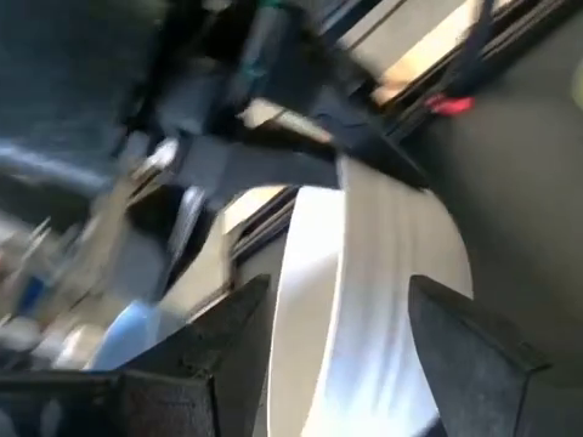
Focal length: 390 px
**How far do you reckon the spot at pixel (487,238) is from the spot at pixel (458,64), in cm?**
21.9 cm.

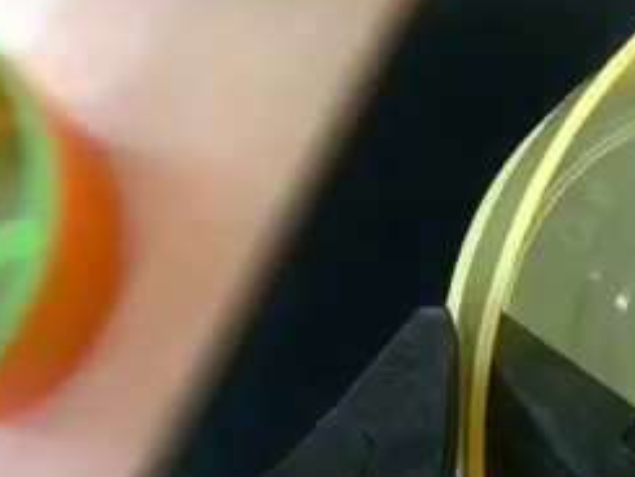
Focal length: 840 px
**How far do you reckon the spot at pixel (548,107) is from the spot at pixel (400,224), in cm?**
8.5 cm.

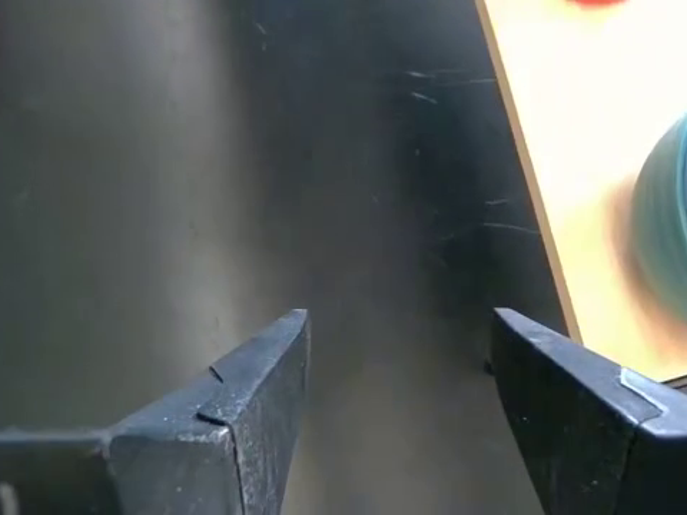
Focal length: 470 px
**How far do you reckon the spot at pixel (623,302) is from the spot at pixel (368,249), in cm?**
20.3 cm.

